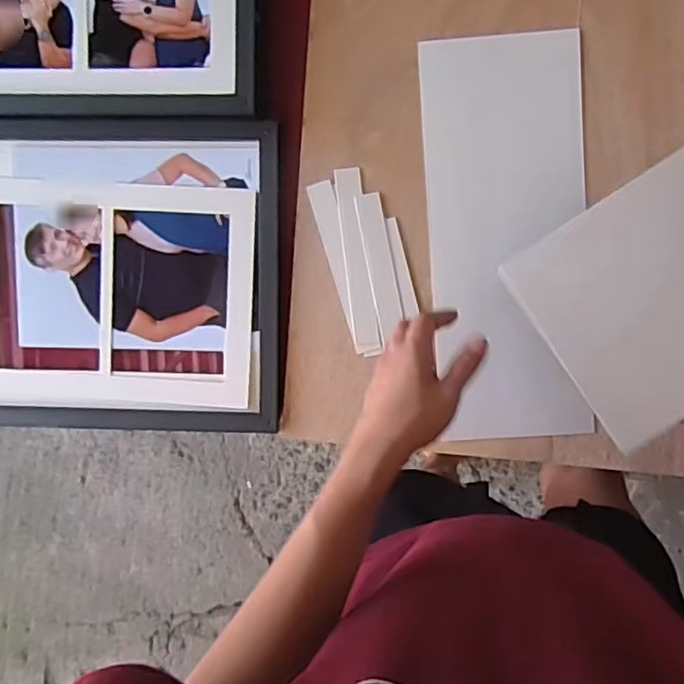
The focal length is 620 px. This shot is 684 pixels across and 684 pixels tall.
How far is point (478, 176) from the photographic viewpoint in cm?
59.7

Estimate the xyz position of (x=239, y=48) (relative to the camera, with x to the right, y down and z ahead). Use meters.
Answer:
(-0.096, -0.279, 0.590)

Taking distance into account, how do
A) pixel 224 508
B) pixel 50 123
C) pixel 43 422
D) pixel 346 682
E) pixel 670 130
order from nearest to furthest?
pixel 346 682 → pixel 670 130 → pixel 50 123 → pixel 43 422 → pixel 224 508

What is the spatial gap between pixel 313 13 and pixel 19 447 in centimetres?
128.2

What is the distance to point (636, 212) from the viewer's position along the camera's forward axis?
47.4 centimetres

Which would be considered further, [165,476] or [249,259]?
[165,476]

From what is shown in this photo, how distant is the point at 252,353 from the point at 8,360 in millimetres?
280

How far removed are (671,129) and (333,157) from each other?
327 millimetres

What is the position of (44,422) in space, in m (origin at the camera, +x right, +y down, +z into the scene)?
(-0.329, 0.088, 0.713)

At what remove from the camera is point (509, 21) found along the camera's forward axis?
579mm

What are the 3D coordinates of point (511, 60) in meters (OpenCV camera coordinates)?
(0.165, -0.272, 0.581)

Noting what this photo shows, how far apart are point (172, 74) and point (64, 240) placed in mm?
200

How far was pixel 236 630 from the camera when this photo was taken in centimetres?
39.2

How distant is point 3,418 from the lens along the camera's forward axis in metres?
0.699

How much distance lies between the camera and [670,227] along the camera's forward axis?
0.468 metres

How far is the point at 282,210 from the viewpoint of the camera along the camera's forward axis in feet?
2.018

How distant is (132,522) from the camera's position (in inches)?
58.21

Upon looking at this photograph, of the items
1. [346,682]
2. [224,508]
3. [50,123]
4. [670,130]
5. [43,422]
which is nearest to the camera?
[346,682]

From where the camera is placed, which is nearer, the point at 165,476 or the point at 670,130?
the point at 670,130

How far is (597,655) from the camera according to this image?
34.4 centimetres

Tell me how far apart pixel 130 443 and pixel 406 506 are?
0.990m

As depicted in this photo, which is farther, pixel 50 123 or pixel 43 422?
pixel 43 422

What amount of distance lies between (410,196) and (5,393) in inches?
18.92
